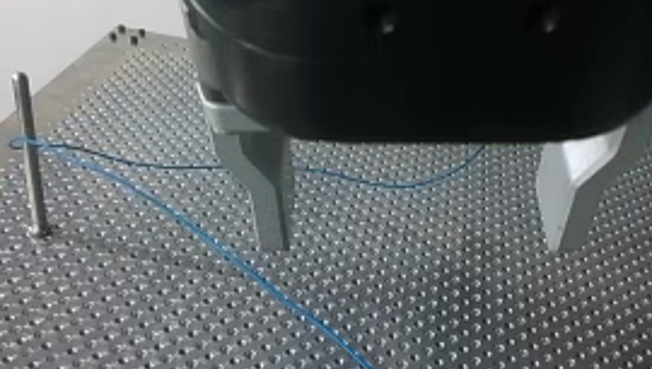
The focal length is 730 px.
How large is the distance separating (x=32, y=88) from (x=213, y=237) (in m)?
1.222

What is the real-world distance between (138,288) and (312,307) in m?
0.149

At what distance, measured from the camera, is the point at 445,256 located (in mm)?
712

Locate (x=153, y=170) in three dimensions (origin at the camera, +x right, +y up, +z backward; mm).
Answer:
(-182, 15, -789)

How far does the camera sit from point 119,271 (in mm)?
649

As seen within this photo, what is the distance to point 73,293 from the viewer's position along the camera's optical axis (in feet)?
2.037

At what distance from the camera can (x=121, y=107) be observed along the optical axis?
0.896 meters

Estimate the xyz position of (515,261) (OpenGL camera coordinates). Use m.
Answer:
(0.187, -0.076, -0.715)

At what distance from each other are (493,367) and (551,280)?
0.142 meters

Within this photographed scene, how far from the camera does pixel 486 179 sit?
843 millimetres

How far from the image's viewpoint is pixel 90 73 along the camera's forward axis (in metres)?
0.960

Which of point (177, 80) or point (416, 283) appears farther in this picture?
point (177, 80)

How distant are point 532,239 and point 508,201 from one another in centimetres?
7.1

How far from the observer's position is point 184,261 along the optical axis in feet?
2.192

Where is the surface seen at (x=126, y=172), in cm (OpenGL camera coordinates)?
(-20.8, 1.2, -78.1)

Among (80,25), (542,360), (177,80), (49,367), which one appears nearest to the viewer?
(49,367)

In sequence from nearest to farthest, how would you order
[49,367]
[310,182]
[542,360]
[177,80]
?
[49,367] < [542,360] < [310,182] < [177,80]

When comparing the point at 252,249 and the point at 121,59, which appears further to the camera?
the point at 121,59

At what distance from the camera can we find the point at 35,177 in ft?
2.129

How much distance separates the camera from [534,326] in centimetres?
63.9

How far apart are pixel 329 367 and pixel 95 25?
126.6 cm

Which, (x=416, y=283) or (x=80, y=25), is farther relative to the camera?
(x=80, y=25)

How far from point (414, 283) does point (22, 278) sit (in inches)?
13.28
